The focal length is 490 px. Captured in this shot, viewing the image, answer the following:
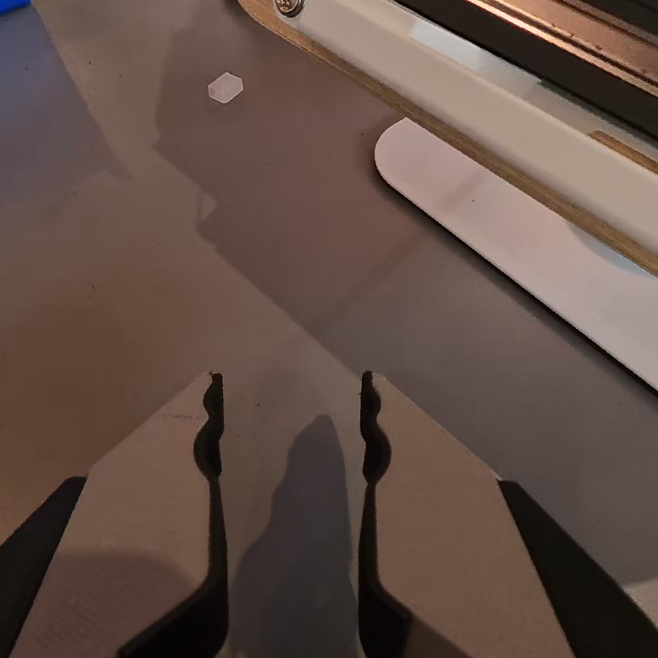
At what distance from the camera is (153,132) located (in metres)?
0.270

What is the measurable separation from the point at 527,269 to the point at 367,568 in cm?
17.7

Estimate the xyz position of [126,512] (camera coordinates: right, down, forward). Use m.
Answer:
(-0.035, 0.032, 0.078)

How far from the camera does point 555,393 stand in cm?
19.1

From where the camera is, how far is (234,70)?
30.3cm

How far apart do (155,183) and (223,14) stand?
0.476 feet

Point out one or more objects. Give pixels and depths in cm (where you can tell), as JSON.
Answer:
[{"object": "white base plate", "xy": [629, 293], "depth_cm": 21.5}, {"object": "white bar", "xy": [597, 166], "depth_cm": 11.6}, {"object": "tiny clear chip", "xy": [225, 87]}]

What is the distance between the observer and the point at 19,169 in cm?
25.1

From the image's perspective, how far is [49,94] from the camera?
0.286 meters

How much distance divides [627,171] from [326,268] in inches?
4.95

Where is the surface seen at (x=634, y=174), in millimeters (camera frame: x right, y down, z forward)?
(61, -29, 112)

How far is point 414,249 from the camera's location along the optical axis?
0.230 meters

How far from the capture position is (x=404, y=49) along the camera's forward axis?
13.6 centimetres

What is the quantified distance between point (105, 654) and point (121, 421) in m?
0.131

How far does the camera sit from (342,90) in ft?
0.968
